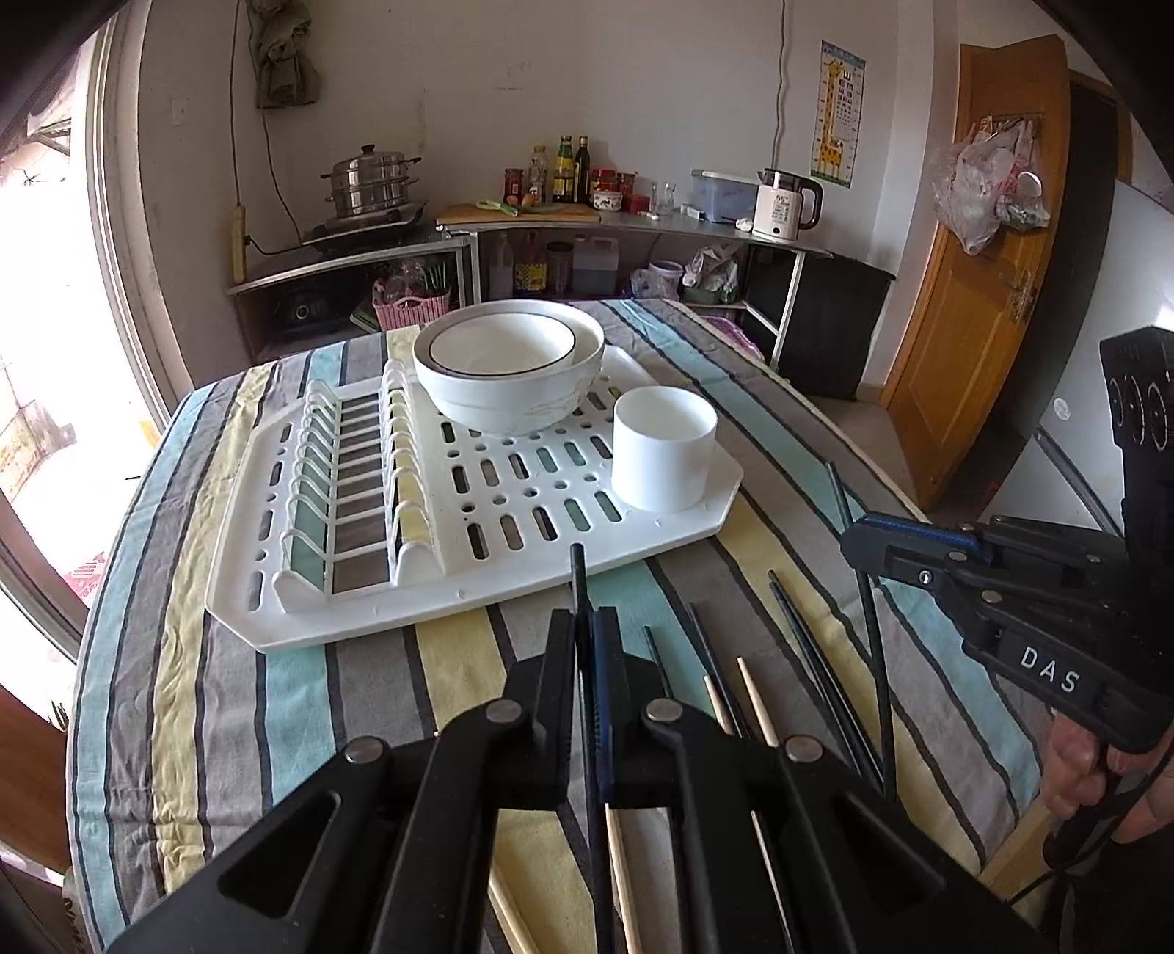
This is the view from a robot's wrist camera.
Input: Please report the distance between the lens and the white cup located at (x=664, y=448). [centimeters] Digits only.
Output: 26.5
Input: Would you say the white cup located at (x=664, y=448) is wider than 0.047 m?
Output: Yes
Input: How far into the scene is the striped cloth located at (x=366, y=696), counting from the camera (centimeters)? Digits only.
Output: 21.0
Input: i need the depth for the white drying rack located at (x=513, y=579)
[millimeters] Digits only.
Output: 259
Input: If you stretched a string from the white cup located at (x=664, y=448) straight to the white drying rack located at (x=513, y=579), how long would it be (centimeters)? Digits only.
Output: 11.8
